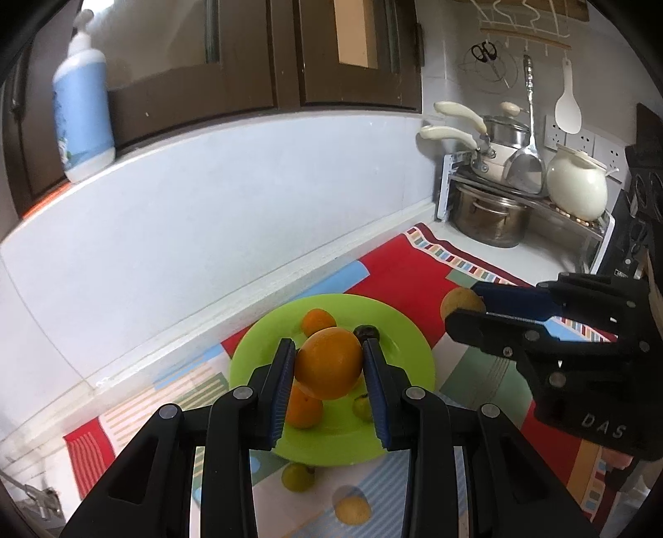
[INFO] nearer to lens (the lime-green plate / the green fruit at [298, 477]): green fruit
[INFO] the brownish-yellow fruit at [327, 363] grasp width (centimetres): 2.9
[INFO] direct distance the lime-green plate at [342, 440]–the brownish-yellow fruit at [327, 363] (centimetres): 14.1
